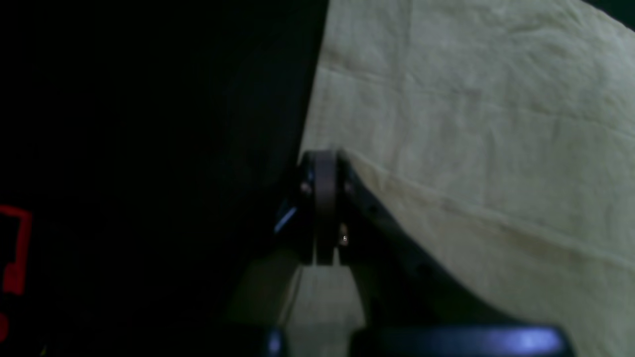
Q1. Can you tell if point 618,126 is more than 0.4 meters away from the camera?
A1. no

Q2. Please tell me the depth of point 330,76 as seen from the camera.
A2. The camera is 0.183 meters from point 330,76.

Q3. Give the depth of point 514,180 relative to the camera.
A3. I'd estimate 0.180 meters.

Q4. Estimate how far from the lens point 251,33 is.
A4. Roughly 0.186 meters.

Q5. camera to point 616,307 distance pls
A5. It's 0.173 meters away.

